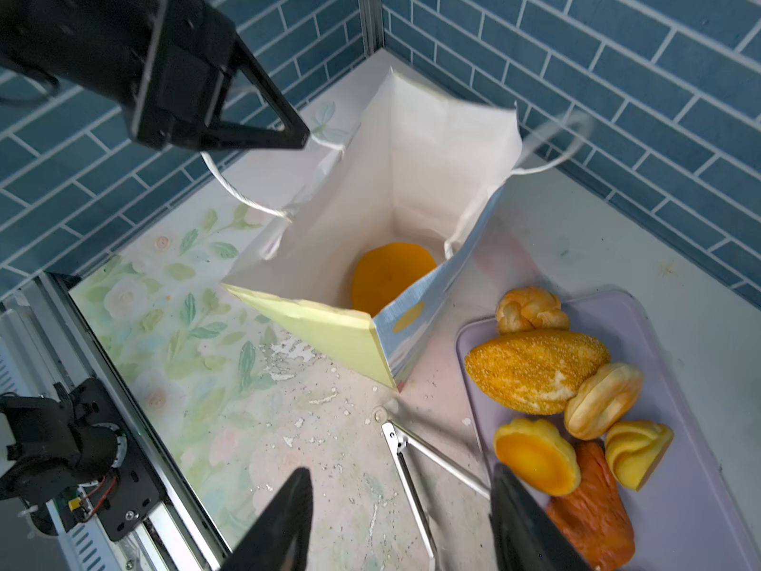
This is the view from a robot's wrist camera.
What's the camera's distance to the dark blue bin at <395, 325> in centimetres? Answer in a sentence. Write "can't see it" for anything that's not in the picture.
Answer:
can't see it
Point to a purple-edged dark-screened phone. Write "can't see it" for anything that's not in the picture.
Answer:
can't see it
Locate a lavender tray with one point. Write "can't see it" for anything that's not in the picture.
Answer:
<702, 494>
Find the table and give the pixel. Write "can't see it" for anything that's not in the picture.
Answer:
<237, 420>
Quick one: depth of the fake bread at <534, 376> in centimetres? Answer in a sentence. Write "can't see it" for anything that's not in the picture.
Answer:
The z-distance from the camera to the fake bread at <534, 376> is 36.2 centimetres.
